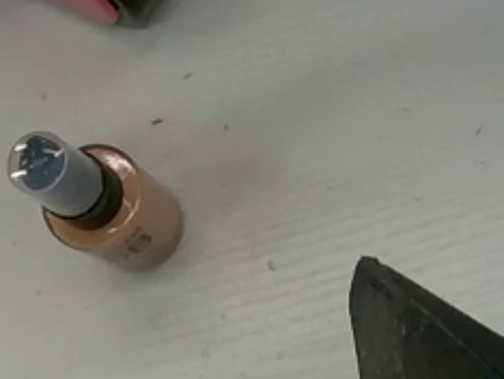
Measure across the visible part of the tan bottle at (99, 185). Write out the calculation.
Physical span ≈ 3.5 cm
Edges: (74, 249), (114, 149)
Span in pixels = sqrt((114 - 74)^2 + (249 - 149)^2) = 108 px
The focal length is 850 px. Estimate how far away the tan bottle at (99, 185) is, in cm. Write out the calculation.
Distance from the camera = focal length * physical span / span in pixels = 850 * 3.5 / 108 = 27.5 cm
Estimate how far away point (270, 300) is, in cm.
30.8
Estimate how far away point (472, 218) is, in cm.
29.5
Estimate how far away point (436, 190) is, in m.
0.30
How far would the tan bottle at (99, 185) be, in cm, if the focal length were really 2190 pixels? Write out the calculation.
Distance from the camera = focal length * physical span / span in pixels = 2190 * 3.5 / 108 = 71.0 cm
